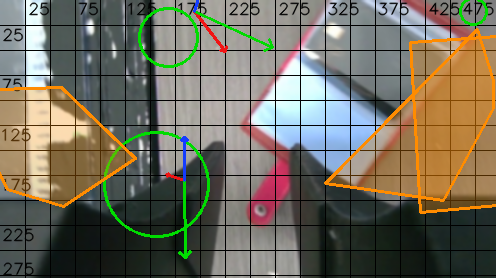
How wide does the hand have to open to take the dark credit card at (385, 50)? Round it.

6 centimeters

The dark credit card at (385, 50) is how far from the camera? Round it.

22 centimeters

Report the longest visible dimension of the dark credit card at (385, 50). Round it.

8 centimeters

